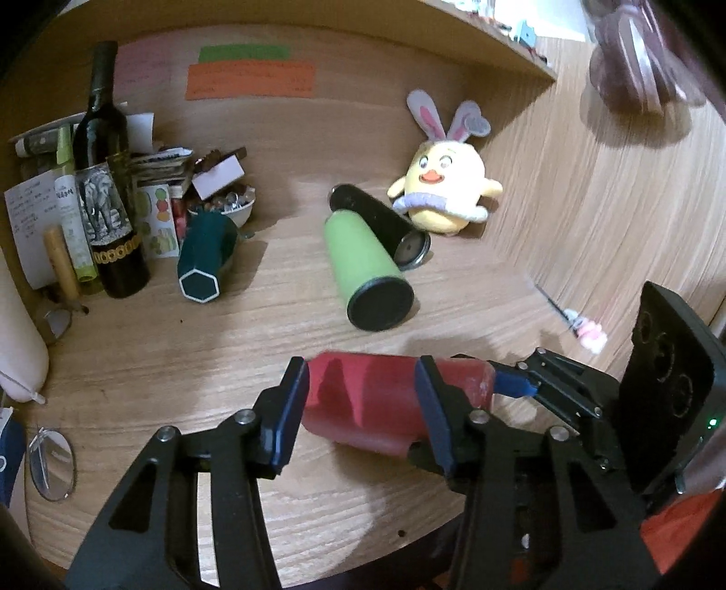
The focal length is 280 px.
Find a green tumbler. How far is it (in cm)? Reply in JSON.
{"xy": [374, 289], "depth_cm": 24.7}
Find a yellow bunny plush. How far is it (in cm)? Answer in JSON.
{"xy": [444, 181], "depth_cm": 43.6}
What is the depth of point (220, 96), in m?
0.312
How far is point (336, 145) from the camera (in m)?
0.455
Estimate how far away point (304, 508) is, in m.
0.138
